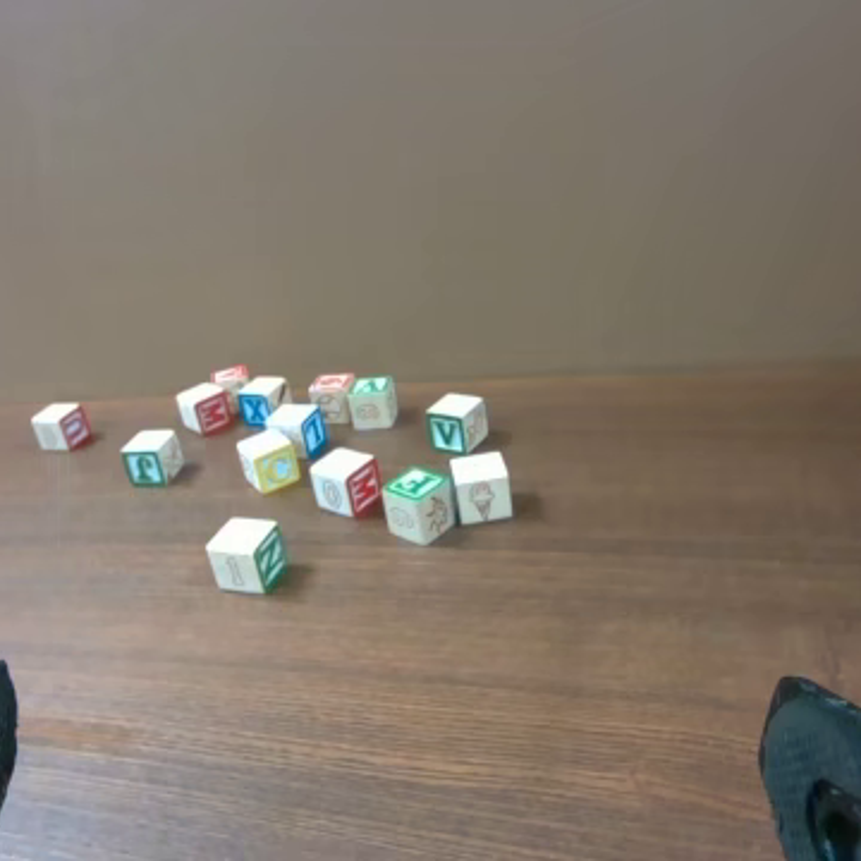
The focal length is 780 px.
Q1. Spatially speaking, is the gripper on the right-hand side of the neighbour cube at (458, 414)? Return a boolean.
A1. False

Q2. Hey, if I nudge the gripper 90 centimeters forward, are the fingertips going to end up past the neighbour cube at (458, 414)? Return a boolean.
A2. True

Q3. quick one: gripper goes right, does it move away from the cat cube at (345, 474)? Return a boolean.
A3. True

